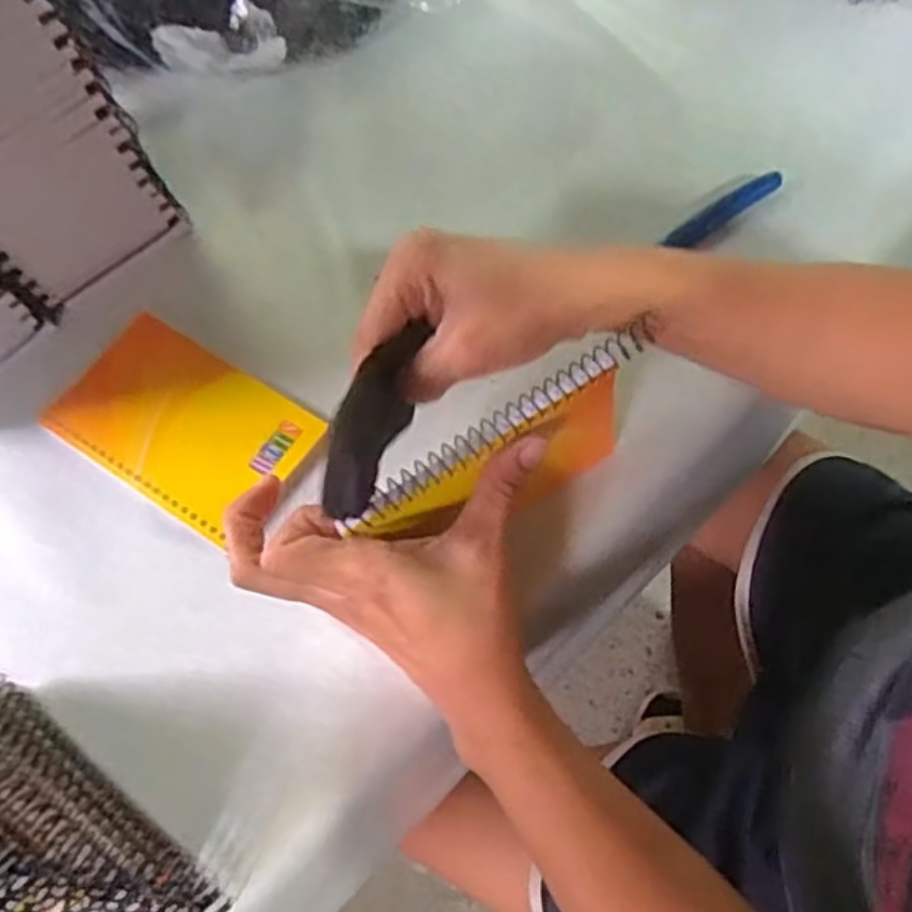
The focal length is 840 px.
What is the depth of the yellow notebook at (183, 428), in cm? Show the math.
Edges: (100, 355), (292, 483)
Actual size: about 11.9 cm
Size in the image = sqrt((292 - 100)^2 + (483 - 355)^2) = 231 px
Distance = focal length * actual size / size in the image = 840 * 11.9 / 231 = 43.3 cm
